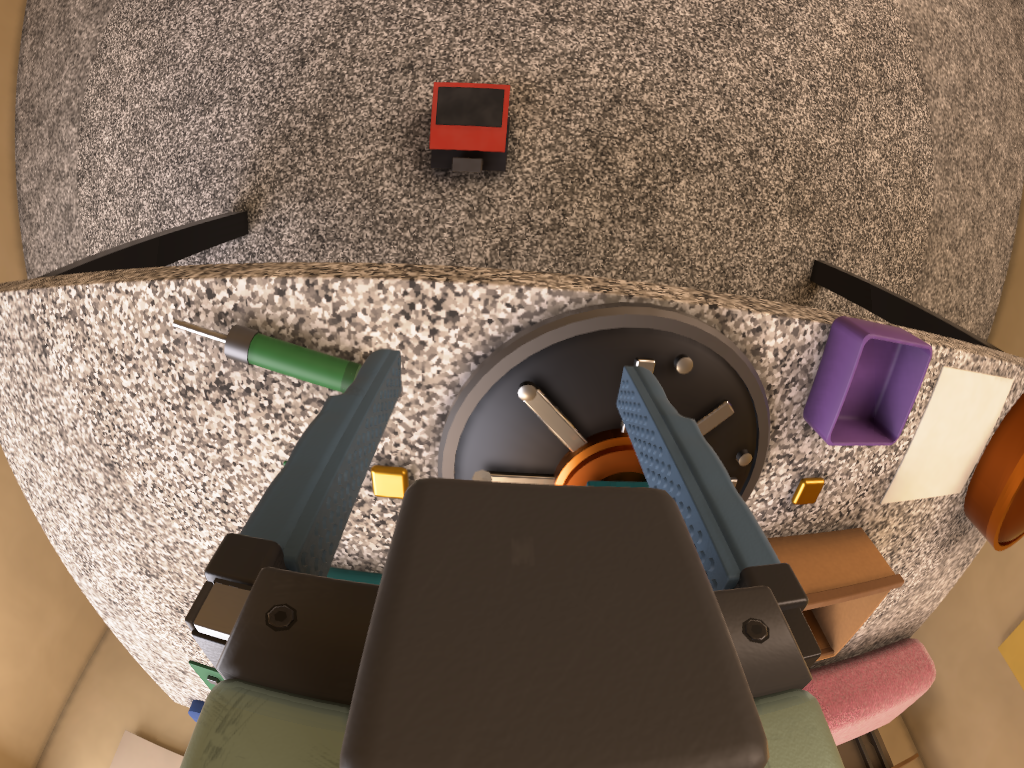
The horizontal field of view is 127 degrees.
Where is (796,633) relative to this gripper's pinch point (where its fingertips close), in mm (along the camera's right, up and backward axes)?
(51, -47, 105)

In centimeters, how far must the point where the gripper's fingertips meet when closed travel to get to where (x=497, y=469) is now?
18.6

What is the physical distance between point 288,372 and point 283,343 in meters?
0.022

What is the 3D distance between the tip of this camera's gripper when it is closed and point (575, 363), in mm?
143

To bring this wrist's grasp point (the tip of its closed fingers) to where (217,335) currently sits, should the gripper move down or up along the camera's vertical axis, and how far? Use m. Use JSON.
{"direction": "up", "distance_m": 0.034}

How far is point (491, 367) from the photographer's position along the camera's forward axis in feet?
1.007

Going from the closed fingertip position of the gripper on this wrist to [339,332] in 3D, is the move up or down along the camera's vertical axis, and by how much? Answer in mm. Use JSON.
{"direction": "up", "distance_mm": 35}

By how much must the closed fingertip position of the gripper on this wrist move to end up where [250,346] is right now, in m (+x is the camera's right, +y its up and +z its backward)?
(-0.187, 0.025, -0.126)

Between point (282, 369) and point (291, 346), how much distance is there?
0.018 meters

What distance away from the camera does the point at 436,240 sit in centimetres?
100.9

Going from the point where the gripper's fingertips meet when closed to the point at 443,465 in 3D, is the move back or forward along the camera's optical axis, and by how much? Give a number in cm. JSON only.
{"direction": "forward", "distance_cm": 17.3}

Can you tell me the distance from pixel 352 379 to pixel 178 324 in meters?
0.154

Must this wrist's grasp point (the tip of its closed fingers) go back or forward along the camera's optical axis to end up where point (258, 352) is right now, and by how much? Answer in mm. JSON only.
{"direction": "forward", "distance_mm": 127}

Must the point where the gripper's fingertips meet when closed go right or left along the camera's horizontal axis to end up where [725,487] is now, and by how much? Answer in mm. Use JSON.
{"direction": "right", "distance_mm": 52}

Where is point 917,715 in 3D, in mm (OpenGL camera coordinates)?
(1765, -1443, -1067)

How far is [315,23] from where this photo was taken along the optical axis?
0.758m

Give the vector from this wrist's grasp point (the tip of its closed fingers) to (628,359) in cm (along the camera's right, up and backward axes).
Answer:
(7.8, 1.4, -13.5)

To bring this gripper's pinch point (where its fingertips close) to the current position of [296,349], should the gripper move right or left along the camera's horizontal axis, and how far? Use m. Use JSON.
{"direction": "left", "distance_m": 0.153}

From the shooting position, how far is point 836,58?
0.768 m

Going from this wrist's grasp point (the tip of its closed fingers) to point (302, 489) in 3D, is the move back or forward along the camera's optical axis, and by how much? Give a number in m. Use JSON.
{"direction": "back", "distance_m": 0.079}
